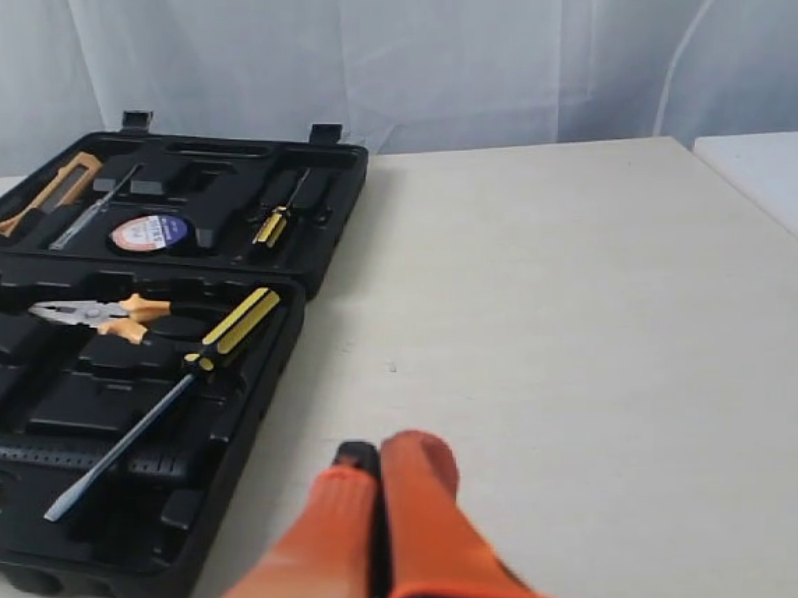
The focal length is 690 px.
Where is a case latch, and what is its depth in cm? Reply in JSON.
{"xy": [136, 119], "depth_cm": 73.7}
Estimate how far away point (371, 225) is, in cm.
58.1
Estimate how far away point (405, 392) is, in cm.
40.4
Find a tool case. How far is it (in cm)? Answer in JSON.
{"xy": [39, 396], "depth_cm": 38.8}
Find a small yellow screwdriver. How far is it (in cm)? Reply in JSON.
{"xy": [200, 363], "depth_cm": 37.2}
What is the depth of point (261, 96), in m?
0.75
